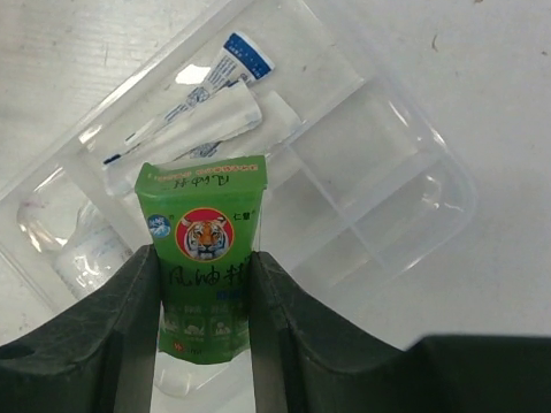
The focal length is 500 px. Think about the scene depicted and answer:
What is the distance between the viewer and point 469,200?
10.75 inches

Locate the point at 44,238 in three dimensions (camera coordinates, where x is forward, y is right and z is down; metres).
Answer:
(0.261, -0.127, 0.018)

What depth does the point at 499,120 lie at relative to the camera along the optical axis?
0.878ft

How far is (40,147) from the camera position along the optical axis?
0.25m

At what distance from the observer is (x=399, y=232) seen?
27.3cm

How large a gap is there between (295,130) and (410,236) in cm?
8.4

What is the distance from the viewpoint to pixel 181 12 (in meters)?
0.25

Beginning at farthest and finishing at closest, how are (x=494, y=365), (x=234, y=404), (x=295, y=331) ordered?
(x=234, y=404) > (x=295, y=331) > (x=494, y=365)

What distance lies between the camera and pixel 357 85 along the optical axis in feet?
0.85

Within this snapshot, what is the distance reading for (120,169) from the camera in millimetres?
238

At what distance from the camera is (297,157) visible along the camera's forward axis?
10.39 inches

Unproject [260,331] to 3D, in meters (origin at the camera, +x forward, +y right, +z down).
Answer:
(0.097, -0.003, 0.024)

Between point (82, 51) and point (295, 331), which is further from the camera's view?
point (82, 51)

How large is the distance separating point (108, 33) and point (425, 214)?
190mm

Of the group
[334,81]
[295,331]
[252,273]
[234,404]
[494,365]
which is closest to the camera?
[494,365]

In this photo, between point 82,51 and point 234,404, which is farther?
point 234,404

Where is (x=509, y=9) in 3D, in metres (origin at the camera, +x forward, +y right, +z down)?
(0.260, 0.115, -0.098)

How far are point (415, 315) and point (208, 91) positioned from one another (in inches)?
6.40

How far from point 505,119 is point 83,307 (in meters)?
0.24

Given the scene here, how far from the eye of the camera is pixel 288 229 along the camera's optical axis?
0.27 meters

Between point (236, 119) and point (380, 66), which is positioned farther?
point (380, 66)

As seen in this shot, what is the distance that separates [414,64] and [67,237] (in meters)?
0.20

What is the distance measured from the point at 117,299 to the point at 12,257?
7.93 inches
